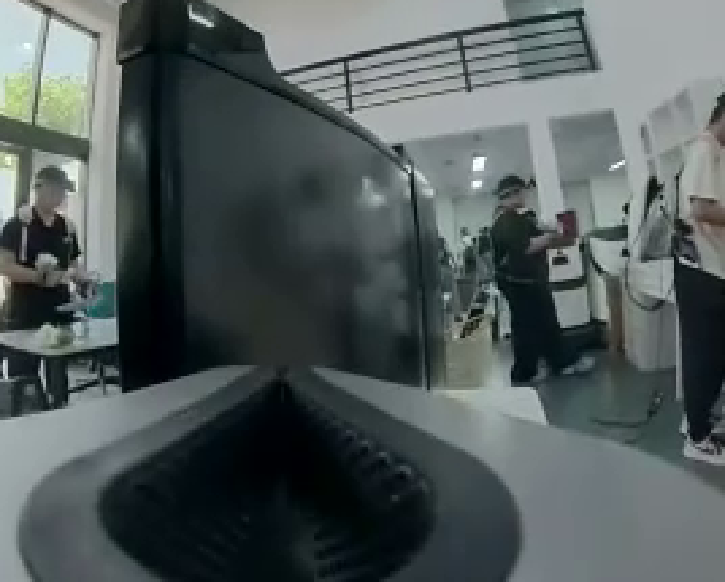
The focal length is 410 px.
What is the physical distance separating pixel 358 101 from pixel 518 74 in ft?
6.439

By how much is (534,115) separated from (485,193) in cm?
183.7

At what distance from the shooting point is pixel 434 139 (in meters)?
4.562

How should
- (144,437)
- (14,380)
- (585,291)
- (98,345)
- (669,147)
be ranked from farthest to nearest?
(585,291)
(669,147)
(98,345)
(14,380)
(144,437)

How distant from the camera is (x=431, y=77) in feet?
14.572

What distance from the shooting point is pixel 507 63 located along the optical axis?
418.7 centimetres

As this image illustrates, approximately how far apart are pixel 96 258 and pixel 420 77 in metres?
4.682

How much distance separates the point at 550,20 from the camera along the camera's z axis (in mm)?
3954

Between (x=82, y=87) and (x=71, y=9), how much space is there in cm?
110.8

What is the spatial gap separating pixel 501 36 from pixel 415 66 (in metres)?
1.108

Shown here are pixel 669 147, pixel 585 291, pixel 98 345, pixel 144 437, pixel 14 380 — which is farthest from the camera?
pixel 585 291

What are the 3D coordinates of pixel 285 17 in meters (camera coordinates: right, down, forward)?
(-0.980, -3.714, 4.677)

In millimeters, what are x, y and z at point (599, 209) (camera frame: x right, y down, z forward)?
(2707, -783, 4409)

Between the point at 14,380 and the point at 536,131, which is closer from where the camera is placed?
the point at 14,380

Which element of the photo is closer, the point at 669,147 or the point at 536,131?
the point at 669,147

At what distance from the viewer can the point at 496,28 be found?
4097 millimetres

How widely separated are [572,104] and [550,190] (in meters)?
0.983

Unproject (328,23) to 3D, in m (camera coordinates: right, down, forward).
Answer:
(-0.353, -3.478, 4.575)

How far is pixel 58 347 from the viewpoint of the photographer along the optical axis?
1505 millimetres

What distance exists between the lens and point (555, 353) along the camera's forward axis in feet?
12.789

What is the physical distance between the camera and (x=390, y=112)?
4.611 metres

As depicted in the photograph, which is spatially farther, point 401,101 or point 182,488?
point 401,101

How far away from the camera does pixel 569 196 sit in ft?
14.572
